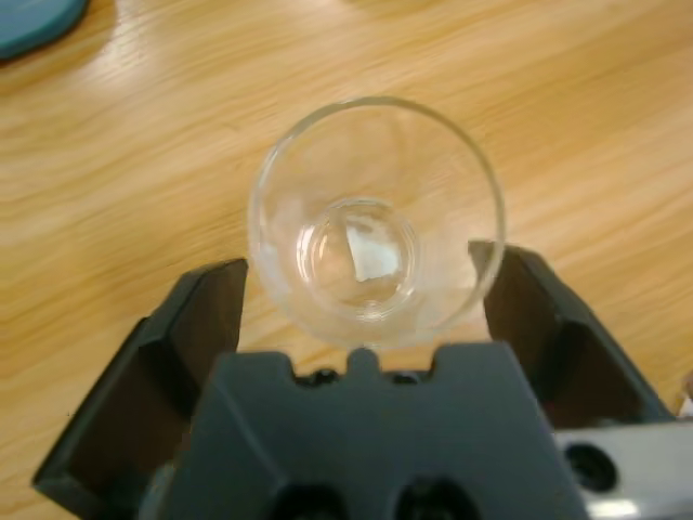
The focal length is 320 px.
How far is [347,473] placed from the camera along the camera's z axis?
41mm

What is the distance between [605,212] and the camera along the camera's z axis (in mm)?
182

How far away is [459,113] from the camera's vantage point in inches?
7.10

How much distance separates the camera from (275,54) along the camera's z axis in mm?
176

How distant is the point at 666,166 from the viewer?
18.6 cm

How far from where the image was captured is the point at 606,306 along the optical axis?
180 millimetres

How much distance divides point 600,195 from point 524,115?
2.48 inches

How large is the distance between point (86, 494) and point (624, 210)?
0.825 ft

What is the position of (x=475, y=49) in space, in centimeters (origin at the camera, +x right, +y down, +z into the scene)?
(7.0, -13.3, 18.3)

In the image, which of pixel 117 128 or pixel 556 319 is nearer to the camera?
pixel 556 319

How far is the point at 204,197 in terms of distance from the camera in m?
0.170

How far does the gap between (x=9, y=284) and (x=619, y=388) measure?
0.252 metres

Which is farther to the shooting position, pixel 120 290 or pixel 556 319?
pixel 120 290

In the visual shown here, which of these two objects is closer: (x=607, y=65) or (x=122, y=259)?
(x=122, y=259)

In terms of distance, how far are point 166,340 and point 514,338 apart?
0.091m

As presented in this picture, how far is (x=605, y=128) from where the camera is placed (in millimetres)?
185

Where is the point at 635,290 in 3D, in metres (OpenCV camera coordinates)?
(0.160, 0.006, 0.181)
